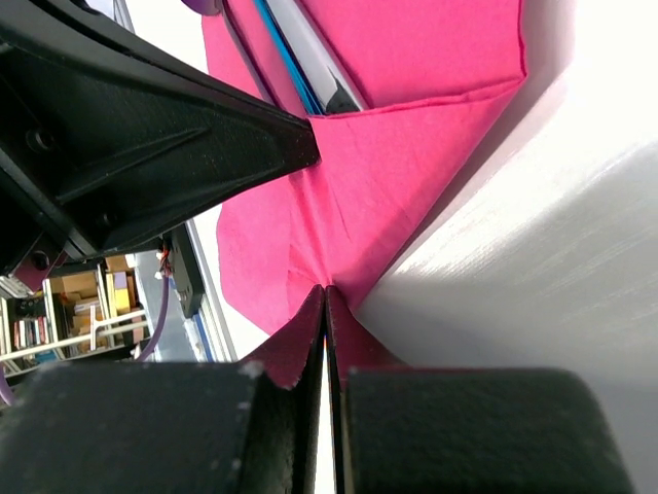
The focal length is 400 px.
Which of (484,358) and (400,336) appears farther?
(400,336)

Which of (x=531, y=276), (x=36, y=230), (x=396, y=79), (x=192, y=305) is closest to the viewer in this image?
(x=531, y=276)

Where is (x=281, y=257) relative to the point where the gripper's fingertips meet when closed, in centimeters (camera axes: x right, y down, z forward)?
(-2.0, -1.3, 3.6)

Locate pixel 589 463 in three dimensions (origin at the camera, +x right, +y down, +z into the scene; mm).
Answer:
(19, 16, 29)

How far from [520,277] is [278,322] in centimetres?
13.4

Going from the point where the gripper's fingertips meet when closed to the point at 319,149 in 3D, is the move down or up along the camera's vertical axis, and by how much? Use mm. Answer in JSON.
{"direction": "up", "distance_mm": 50}

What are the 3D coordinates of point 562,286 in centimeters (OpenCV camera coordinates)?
(4.5, 0.8, 7.7)

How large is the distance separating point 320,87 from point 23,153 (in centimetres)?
8.9

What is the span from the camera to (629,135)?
0.207 ft

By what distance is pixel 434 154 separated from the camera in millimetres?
92

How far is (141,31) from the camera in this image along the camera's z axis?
0.40 meters

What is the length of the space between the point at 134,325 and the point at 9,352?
870 mm

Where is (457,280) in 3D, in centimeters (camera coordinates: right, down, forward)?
(3.1, 0.8, 9.9)

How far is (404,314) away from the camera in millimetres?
119

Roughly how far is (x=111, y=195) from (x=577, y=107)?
13.6cm

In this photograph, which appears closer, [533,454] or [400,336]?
[533,454]

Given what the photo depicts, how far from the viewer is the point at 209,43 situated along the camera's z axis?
0.722ft

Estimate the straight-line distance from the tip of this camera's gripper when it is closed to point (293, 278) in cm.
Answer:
3.1

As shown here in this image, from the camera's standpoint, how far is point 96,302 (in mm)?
3471

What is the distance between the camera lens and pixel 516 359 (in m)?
0.09

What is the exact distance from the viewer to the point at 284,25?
0.14 meters

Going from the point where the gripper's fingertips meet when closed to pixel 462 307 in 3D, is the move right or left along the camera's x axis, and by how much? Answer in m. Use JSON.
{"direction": "right", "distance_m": 0.035}

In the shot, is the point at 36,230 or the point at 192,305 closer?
the point at 36,230

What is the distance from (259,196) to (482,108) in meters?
0.13

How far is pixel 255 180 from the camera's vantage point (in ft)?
0.45

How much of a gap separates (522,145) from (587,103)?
0.01 metres

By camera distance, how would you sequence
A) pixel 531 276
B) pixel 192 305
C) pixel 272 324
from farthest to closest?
pixel 192 305 > pixel 272 324 > pixel 531 276
